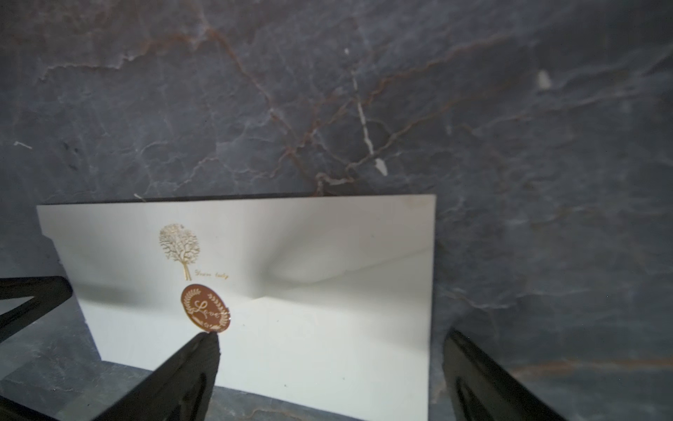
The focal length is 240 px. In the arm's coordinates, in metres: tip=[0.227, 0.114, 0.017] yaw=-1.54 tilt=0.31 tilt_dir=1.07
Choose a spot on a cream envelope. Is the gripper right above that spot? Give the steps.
Cream envelope: pixel (316, 269)
Spot straight below the gripper: (339, 319)
Offset right in the picture ~ -0.010 m
Offset up in the picture ~ 0.022 m
Picture right, in the arm's axes = (cos(yaw), sin(yaw)) = (cos(-1.54), sin(-1.54)) = (0.031, -1.000)
Picture up, in the arm's axes = (-sin(yaw), cos(yaw)) = (1.000, 0.031)
Move = offset right * picture right + offset up * picture up = -0.010 * (0.031, -1.000) + 0.022 * (1.000, 0.031) = (0.022, 0.011) m
Goal = tip + move = (0.227, 0.114) + (0.022, 0.011) = (0.249, 0.125) m
Length of the move = sqrt(0.022**2 + 0.011**2) = 0.025 m
Lined up (within 0.02 m)? 0.025 >= 0.02, so no
